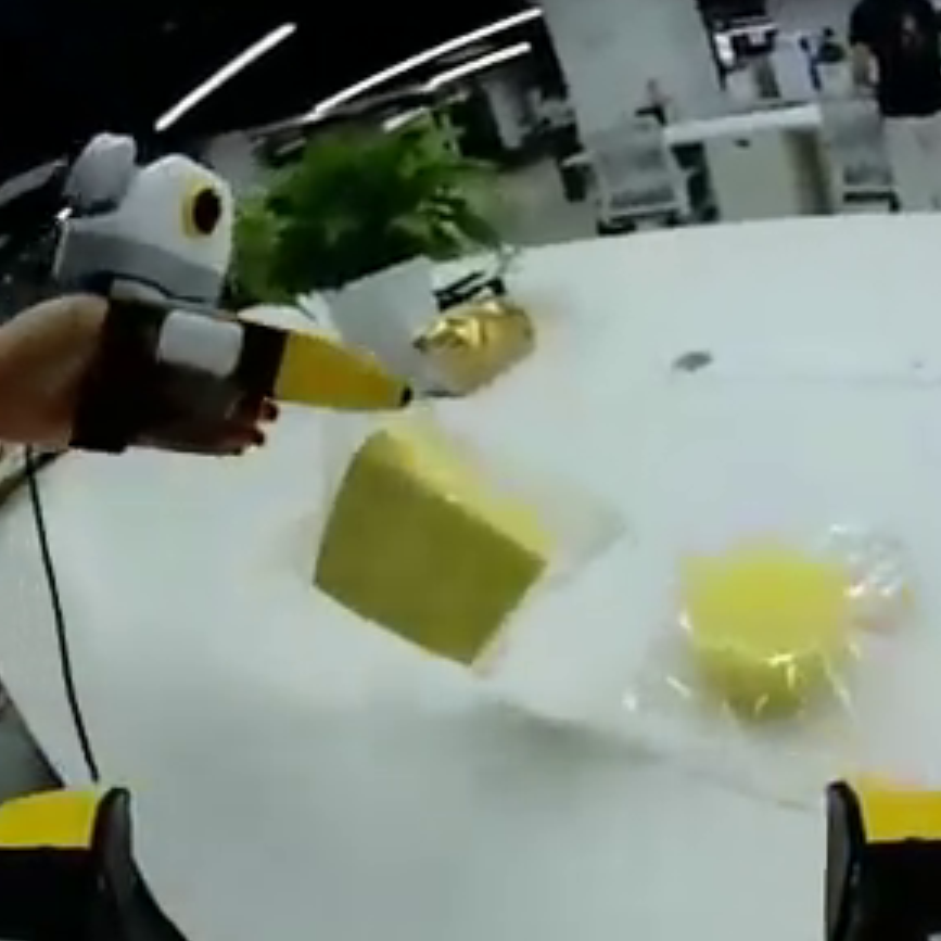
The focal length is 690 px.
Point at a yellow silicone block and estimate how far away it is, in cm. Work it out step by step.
Position in the image: (431, 555)
Edge pixels: (342, 482), (514, 611)
Size in the image = sqrt((514 - 342)^2 + (611 - 482)^2) = 215 px
Physical size: about 8.4 cm
Depth = focal length * physical size / size in the image = 690 * 8.4 / 215 = 27.0 cm
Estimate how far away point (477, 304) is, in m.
0.767
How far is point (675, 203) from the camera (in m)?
3.119
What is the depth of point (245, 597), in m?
0.519
